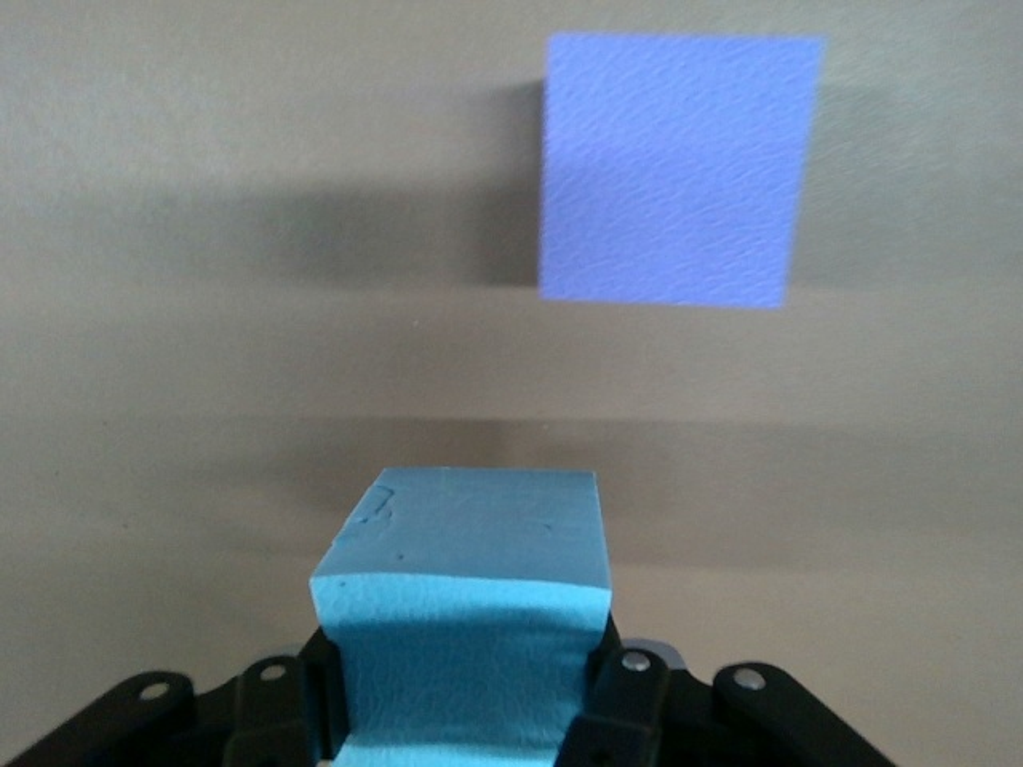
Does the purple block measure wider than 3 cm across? Yes
